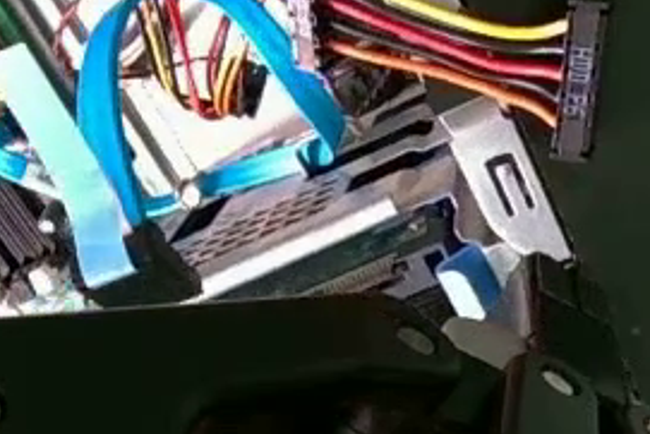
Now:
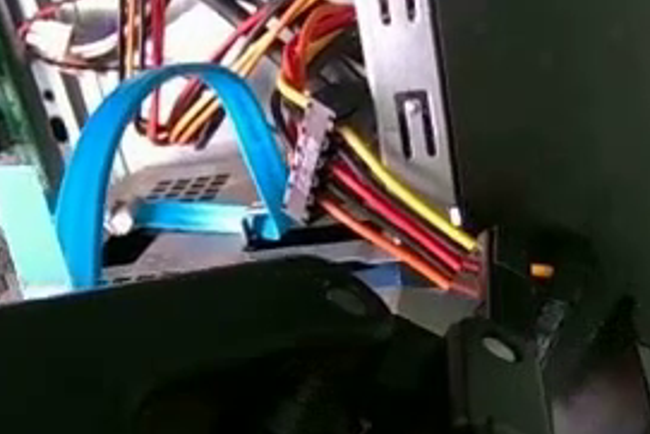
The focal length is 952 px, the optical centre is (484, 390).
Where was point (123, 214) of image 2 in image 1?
[191, 188]
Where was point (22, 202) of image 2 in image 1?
[25, 88]
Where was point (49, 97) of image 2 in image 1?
hidden
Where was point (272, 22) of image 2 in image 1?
out of view
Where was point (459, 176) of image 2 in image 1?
out of view
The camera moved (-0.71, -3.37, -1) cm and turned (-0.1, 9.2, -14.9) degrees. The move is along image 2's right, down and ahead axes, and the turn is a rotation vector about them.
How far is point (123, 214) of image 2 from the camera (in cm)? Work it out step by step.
Match in image 1: (191, 188)
Lens distortion: small
Without the rotation = (191, 188) rotated by (0.1, -9.2, 14.9) degrees = (83, 81)
Shift in y = 81 − 214 = -133 px
Pixels from centre = 81 − 390 = -309 px
Depth = (focal length × move down − pixels from centre × move ahead) ÷ shift = (952 × (-3.37) − (-309) × (-1)) ÷ (-133) = (-3208.24 − 309) ÷ (-133) = -3517.24 ÷ (-133) = 26.4 cm
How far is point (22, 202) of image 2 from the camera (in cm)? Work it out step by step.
Match in image 1: (25, 88)
Lens distortion: small
Without the rotation = (25, 88) rotated by (0.1, -9.2, 14.9) degrees = (-73, -80)
Shift in y = -80 − 202 = -282 px
Pixels from centre = -80 − 390 = -470 px
Depth = (focal length × move down − pixels from centre × move ahead) ÷ shift = (952 × (-3.37) − (-470) × (-1)) ÷ (-282) = (-3208.24 − 470) ÷ (-282) = -3678.24 ÷ (-282) = 13.0 cm
